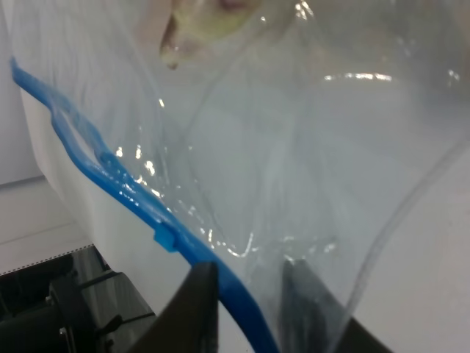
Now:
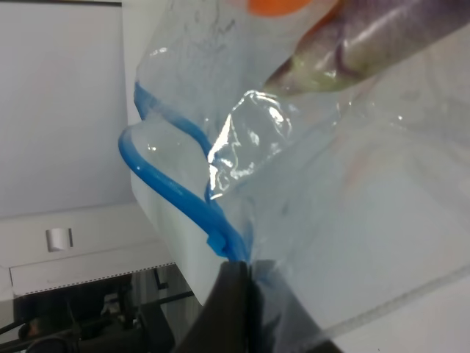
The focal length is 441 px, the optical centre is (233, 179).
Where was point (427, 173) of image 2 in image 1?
[286, 75]
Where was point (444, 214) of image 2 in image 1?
[305, 117]
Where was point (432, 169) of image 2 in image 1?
[290, 69]
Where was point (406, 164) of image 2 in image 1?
[266, 69]
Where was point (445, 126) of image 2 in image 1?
[296, 16]
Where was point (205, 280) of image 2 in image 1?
[113, 244]
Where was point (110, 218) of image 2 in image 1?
[31, 200]
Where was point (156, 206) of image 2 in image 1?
[59, 175]
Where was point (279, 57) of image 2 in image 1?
out of view
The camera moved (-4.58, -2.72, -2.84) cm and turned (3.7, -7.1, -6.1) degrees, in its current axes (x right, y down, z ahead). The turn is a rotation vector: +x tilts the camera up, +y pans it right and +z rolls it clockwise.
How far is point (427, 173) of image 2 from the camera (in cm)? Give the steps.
In image 1: (286, 75)
Lens distortion: small
Without the rotation = (286, 75) rotated by (-3.7, 7.1, 6.1) degrees = (351, 112)
Shift in x = 351 - 427 = -76 px
Pixels from centre = 351 - 233 = 118 px
Depth = (focal length * move right - pixels from centre * move ahead) / shift = (441 * (-4.58) - 118 * (-2.84)) / (-76) = (-2019.78 - (-335.12)) / (-76) = -1684.66 / (-76) = 22.2 cm
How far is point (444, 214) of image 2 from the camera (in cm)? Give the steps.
In image 1: (305, 117)
Lens distortion: small
Without the rotation = (305, 117) rotated by (-3.7, 7.1, 6.1) degrees = (367, 156)
Shift in x = 367 - 444 = -77 px
Pixels from centre = 367 - 233 = 134 px
Depth = (focal length * move right - pixels from centre * move ahead) / shift = (441 * (-4.58) - 134 * (-2.84)) / (-77) = (-2019.78 - (-380.56)) / (-77) = -1639.22 / (-77) = 21.3 cm
